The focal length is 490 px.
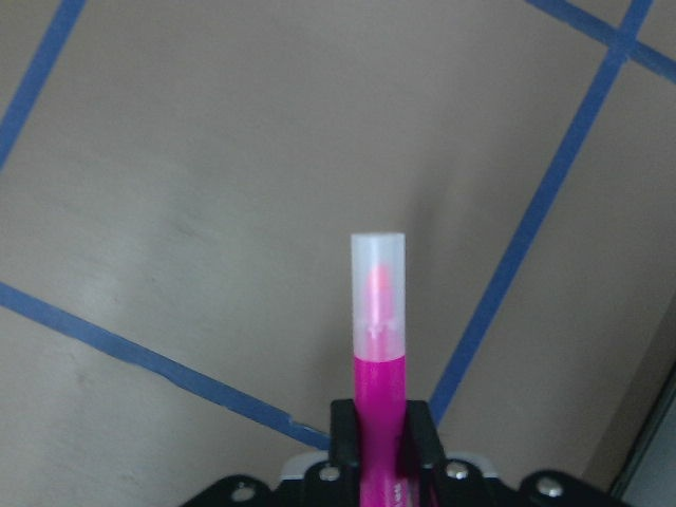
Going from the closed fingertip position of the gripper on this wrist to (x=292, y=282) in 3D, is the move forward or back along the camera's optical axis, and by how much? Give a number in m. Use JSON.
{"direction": "forward", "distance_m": 0.076}

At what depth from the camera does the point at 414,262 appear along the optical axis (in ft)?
0.786

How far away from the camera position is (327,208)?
0.774 feet

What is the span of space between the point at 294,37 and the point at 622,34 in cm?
16.3

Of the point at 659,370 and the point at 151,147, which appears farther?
the point at 659,370

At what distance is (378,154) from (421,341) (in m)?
0.094

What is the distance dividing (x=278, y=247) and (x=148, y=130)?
0.081m

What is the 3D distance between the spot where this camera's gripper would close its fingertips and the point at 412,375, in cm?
8.5

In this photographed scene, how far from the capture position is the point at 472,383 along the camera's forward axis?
244 mm

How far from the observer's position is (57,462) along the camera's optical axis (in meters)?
0.232

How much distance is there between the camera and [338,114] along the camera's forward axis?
9.23 inches

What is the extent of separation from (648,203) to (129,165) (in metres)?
0.255

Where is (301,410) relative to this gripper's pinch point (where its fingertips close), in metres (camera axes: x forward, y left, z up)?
(0.079, 0.032, -0.018)

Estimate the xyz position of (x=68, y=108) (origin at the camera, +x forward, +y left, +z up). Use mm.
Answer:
(226, 126, 68)

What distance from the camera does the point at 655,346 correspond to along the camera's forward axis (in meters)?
0.250

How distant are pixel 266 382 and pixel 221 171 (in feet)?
0.340

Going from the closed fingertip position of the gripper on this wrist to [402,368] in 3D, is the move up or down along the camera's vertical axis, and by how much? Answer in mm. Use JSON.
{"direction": "up", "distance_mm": 24}

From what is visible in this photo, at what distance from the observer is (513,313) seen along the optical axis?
244 mm

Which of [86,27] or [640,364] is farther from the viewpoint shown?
[640,364]

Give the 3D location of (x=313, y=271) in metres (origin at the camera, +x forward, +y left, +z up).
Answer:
(0.237, 0.013, -0.008)

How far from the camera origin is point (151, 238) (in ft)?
0.758

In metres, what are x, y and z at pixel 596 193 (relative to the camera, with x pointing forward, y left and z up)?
(0.244, -0.127, 0.031)

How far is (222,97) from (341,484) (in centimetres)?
18.4

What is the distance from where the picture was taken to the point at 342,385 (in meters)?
0.240
